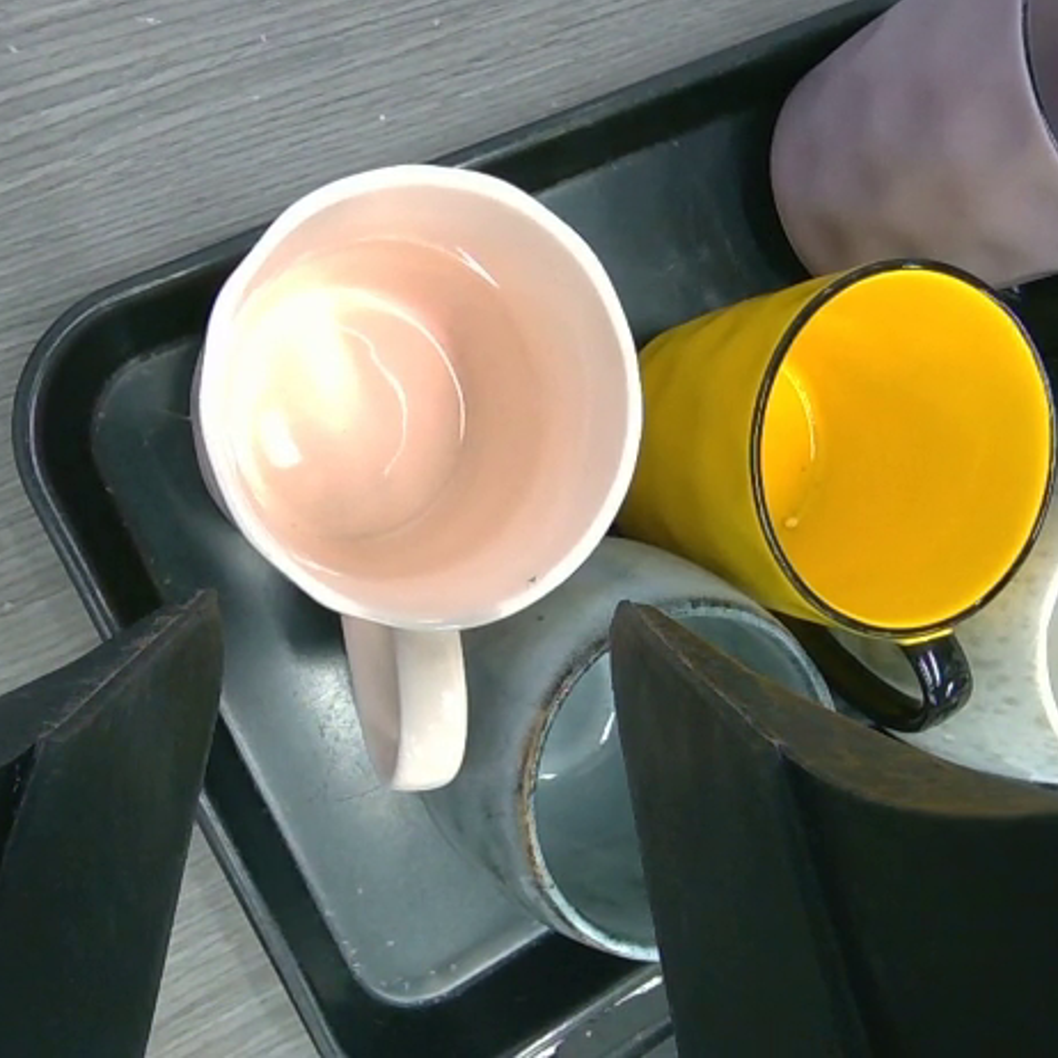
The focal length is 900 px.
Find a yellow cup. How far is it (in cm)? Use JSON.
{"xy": [850, 440], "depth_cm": 27.0}
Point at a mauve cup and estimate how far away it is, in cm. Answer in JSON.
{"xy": [978, 136], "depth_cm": 21.2}
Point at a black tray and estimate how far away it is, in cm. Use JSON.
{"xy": [351, 891], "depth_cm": 26.2}
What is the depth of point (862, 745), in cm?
8.6
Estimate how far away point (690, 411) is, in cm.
22.2
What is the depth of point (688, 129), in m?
0.277
